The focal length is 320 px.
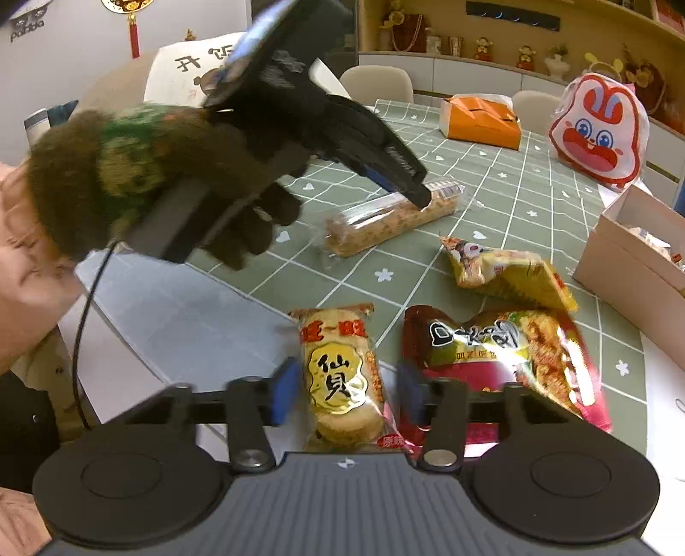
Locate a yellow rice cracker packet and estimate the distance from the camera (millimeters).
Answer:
(343, 375), 122 millimeters

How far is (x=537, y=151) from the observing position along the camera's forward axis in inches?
20.95

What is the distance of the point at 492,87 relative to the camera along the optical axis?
1.090 metres

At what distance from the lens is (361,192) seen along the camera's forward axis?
13.74 inches

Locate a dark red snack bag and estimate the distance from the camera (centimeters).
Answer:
(505,359), 15.5 centimeters

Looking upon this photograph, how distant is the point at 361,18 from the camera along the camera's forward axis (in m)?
1.195

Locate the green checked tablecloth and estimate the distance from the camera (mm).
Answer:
[514,191], 365 mm

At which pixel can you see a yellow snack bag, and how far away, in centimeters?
(510, 270), 18.7 centimeters

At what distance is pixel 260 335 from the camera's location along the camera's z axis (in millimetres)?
200

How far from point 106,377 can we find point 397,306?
212 mm

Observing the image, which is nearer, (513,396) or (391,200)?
(513,396)

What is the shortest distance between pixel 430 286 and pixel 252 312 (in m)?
0.129

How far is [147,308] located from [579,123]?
709 millimetres

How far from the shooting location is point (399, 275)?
240mm

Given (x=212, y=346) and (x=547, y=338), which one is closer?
(x=547, y=338)

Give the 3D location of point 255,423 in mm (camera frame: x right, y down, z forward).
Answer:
(-22, 31, 68)

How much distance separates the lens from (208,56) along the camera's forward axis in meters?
0.320

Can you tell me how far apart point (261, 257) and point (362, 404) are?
181 millimetres

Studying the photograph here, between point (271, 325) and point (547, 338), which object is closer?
point (547, 338)

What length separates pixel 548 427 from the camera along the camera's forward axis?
5.9 centimetres

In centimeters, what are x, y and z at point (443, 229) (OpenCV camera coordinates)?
(9.0, -5.7, 28.9)
